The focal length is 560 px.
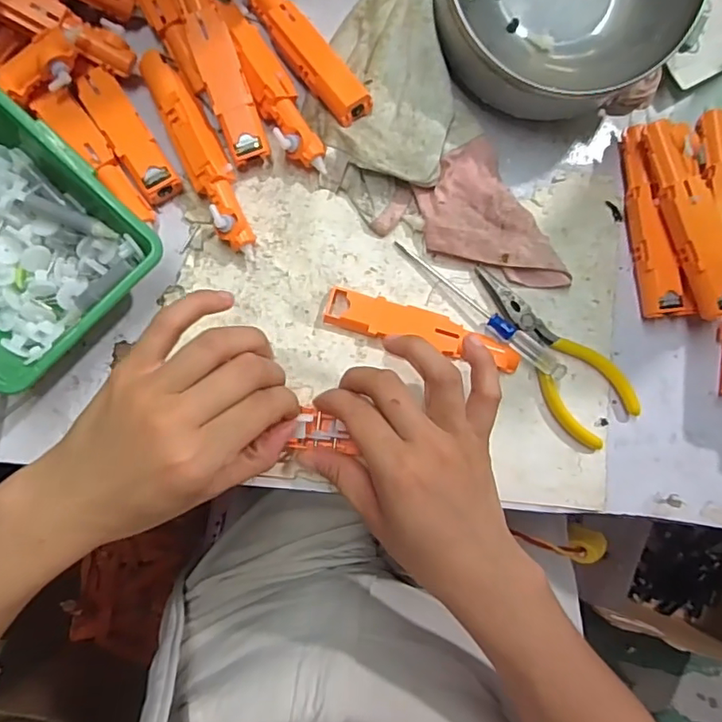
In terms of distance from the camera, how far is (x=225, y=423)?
0.801 feet

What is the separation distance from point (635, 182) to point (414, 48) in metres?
0.160

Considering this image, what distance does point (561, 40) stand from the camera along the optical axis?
33.2 cm

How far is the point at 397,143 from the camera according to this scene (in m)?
0.329

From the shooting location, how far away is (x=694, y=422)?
0.347 m

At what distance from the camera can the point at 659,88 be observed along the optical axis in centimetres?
37.1

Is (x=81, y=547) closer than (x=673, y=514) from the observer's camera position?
Yes

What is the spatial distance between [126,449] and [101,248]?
129 mm

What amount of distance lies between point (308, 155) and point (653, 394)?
258 millimetres

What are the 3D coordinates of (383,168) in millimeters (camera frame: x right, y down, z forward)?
(13, -113, 329)

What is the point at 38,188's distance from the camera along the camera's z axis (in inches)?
11.92

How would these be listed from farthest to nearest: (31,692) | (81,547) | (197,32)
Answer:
(31,692) > (197,32) > (81,547)

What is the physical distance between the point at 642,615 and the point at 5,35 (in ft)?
3.689

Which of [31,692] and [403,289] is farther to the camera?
[31,692]

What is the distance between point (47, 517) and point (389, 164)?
0.836 feet

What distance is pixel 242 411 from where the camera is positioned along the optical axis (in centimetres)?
25.0

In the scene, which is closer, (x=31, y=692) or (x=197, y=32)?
(x=197, y=32)

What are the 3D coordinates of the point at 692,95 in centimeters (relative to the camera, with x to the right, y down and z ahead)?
(22.1, -17.7, 37.1)

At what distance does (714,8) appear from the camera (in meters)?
0.366

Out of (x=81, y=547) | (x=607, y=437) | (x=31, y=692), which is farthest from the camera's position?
(x=31, y=692)

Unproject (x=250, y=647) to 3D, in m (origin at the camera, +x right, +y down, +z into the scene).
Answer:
(-0.074, 0.193, 0.375)

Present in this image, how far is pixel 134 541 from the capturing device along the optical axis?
89.0 cm

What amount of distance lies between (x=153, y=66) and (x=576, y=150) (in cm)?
26.3
